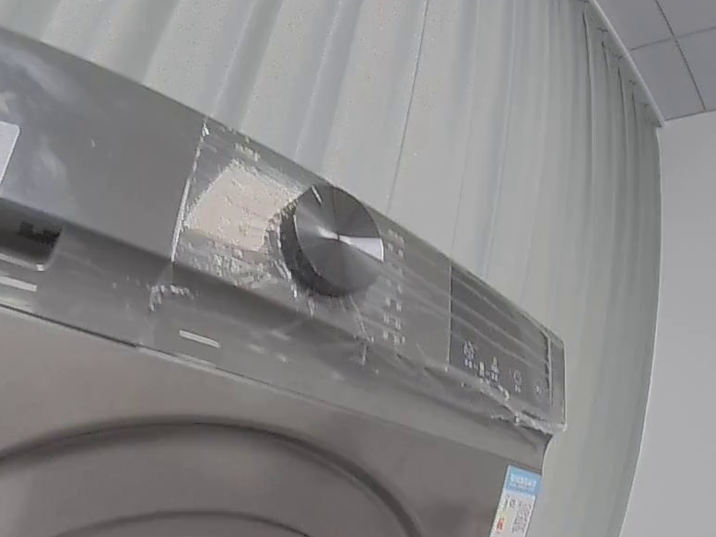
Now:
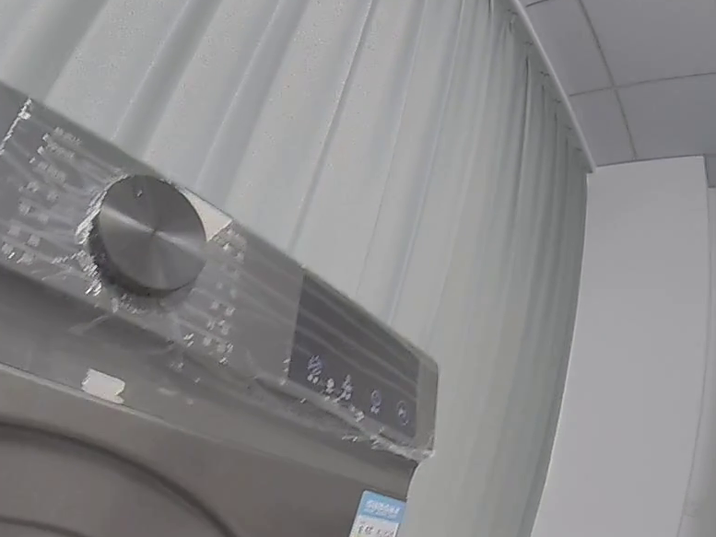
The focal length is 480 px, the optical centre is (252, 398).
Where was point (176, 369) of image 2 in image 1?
[360, 363]
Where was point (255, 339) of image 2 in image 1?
[421, 330]
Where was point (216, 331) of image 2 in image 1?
[390, 324]
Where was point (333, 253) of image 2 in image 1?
[421, 233]
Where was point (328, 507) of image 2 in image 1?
[480, 484]
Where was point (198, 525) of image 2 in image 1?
[376, 506]
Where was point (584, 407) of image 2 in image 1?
[675, 371]
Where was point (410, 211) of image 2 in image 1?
[490, 183]
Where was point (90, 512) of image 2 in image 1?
[286, 501]
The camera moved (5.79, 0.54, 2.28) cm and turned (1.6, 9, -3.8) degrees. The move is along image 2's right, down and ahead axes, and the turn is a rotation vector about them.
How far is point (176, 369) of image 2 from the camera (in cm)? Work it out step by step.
In image 1: (360, 363)
Lens distortion: small
Corrected for the turn = (360, 363) rotated by (-1.6, -9, 3.8) degrees = (284, 382)
Disparity in x = 284 - 176 = 108 px
Pixels from centre = 284 - 252 = 32 px
Depth = (focal length * move right - pixels from centre * move ahead) / disparity = (480 * 5.79 - 32 * 2.28) / 108 = (2779.2 - 72.96) / 108 = 2706.24 / 108 = 25.1 cm
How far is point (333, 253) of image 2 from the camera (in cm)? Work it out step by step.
In image 1: (421, 233)
Lens distortion: too large to triangulate
Depth by eye: about 106.6 cm
